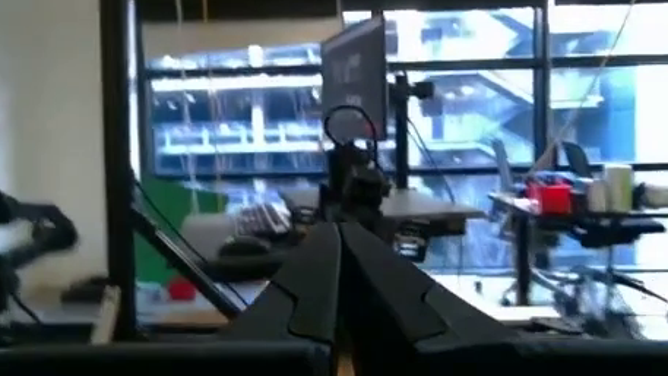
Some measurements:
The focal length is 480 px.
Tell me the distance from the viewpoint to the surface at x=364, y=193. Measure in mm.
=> ~642 mm
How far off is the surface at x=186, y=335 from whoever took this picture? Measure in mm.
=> ~790 mm
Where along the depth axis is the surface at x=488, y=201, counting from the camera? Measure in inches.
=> ~135.8 in
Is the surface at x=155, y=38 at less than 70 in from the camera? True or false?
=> False
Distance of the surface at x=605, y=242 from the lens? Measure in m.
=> ~3.106 m
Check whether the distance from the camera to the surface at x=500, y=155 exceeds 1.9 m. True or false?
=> True
